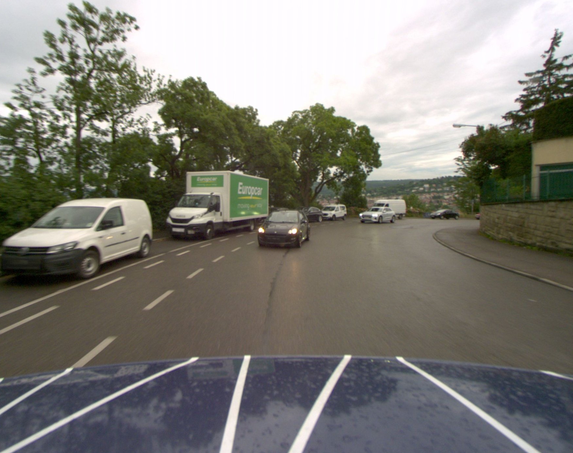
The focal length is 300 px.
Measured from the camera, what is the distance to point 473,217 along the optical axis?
5576 centimetres

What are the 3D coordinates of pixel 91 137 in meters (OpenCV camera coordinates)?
(-9.55, -4.30, 13.09)

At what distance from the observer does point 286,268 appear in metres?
8.77

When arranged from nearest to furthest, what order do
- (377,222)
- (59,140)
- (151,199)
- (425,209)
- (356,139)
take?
(59,140), (151,199), (377,222), (356,139), (425,209)

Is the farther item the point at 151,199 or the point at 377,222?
the point at 377,222

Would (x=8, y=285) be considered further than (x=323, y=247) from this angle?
No

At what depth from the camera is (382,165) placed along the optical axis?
41045mm

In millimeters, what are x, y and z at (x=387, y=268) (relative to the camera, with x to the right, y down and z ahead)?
(3018, 1270, 9841)

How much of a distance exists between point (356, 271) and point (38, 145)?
14.8 m

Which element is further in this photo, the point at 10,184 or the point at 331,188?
the point at 331,188

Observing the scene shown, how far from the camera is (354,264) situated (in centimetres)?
1016

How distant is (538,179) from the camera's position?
14.7 metres

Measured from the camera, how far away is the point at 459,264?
11.5 m

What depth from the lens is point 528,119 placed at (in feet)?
92.3

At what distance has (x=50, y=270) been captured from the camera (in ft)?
17.0

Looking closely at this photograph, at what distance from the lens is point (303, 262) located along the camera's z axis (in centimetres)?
981

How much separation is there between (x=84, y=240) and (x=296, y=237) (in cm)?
784

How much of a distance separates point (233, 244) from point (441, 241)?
1291cm

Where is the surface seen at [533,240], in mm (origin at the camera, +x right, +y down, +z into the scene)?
(8860, 439, 12237)

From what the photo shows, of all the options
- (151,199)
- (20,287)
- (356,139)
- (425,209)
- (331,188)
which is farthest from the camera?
(425,209)

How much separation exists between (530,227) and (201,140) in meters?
15.7

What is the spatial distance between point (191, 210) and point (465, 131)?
2334cm

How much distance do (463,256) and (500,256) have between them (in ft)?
4.53
